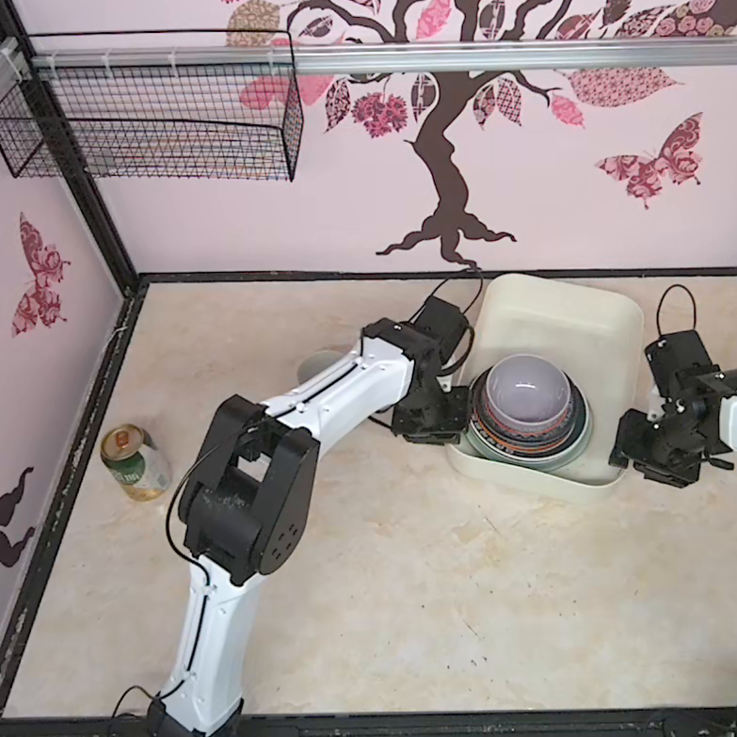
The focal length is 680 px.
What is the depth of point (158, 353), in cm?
112.7
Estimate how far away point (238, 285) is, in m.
1.23
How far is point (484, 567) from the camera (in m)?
0.90
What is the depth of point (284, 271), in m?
1.27
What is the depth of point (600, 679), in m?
0.82
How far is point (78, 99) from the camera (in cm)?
94.6
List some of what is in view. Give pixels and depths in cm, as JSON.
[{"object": "black wire basket", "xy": [99, 104], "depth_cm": 95.3}]
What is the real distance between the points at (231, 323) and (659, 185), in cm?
76.4
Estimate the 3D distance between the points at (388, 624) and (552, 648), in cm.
20.5
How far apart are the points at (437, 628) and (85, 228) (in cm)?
84.2
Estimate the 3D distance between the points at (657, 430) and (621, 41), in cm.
54.1
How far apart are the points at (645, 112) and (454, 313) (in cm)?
50.0
